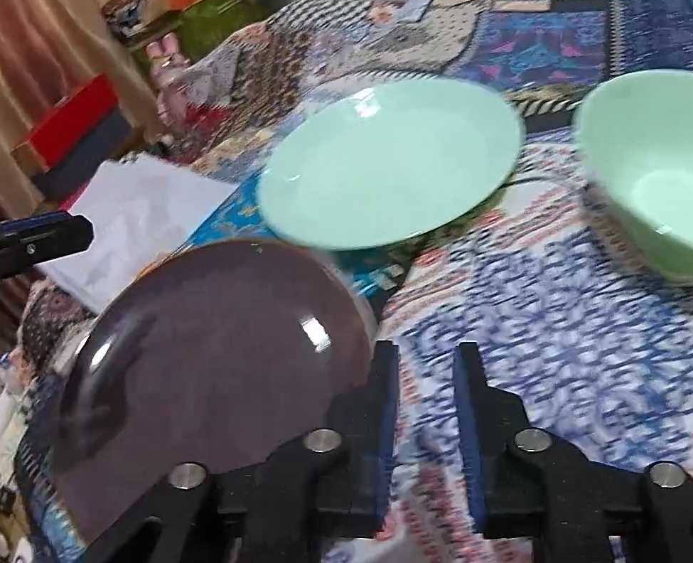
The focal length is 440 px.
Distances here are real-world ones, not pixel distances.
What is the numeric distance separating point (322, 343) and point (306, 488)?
119mm

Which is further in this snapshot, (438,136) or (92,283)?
(92,283)

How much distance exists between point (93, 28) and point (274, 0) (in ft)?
2.390

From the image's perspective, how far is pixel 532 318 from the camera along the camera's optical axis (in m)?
0.170

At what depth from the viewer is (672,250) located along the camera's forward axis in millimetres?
133

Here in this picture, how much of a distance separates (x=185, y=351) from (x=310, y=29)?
2.690ft

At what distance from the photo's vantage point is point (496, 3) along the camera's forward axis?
1.830ft

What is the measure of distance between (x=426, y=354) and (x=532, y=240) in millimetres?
76

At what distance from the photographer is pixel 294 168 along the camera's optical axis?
321mm

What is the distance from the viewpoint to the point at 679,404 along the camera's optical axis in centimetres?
12.3

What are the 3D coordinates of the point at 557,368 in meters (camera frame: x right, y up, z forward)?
(0.080, -0.035, 0.153)

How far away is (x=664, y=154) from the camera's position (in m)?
0.191

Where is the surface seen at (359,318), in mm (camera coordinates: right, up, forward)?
(5, -16, 189)

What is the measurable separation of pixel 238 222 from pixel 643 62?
462mm

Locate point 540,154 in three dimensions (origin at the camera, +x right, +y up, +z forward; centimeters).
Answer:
(11.4, 7.6, 23.6)

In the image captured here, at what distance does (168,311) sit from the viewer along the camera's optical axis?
23.6 cm

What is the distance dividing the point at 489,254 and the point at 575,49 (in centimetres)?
43.8

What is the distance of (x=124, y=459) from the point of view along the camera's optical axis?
0.628 ft

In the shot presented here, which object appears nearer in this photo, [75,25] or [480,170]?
[480,170]

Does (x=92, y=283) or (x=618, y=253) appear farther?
(x=92, y=283)

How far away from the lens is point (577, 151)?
224mm

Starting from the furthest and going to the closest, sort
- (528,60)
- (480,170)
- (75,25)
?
(75,25) > (528,60) > (480,170)

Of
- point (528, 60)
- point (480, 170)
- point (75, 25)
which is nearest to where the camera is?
point (480, 170)
